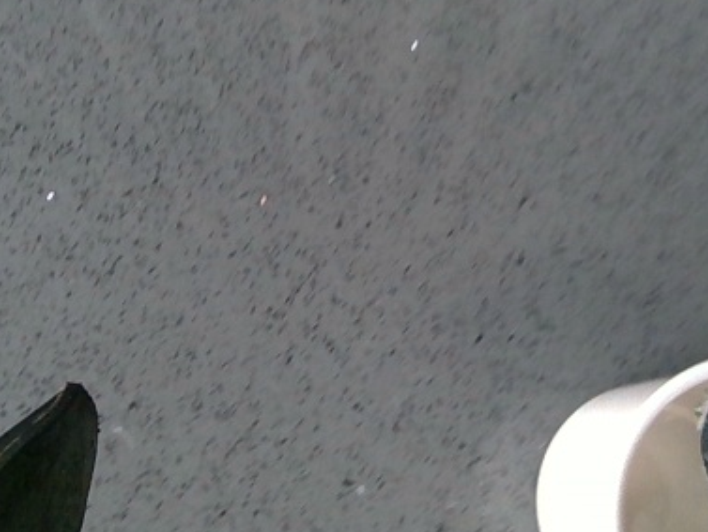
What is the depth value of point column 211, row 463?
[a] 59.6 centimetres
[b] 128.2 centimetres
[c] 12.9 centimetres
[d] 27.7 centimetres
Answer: [d] 27.7 centimetres
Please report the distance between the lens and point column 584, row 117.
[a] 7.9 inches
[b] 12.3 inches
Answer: [b] 12.3 inches
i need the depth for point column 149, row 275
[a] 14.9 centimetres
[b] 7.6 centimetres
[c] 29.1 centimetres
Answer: [c] 29.1 centimetres
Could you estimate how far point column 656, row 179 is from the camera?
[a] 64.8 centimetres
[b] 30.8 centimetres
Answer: [b] 30.8 centimetres
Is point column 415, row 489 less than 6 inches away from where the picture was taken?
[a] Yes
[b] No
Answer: [b] No
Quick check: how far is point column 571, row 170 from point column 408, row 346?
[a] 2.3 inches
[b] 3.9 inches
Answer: [b] 3.9 inches
